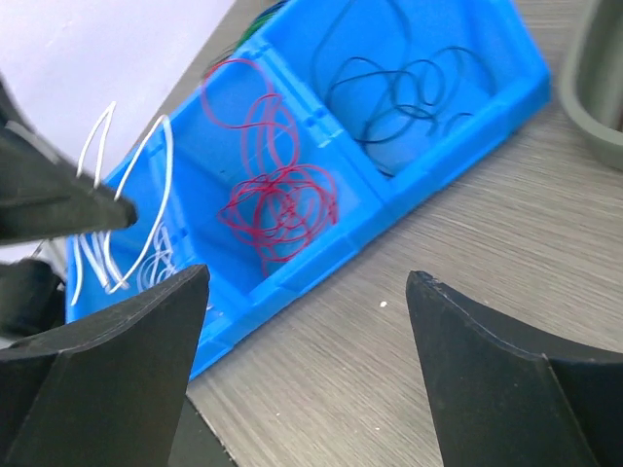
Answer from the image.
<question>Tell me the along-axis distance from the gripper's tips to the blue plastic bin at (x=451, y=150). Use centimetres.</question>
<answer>Around 15.4cm</answer>
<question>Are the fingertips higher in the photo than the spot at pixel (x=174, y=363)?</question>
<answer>Yes</answer>
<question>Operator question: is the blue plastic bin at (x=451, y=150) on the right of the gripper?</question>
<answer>Yes</answer>
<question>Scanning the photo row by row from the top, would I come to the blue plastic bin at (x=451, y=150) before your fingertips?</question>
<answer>Yes</answer>
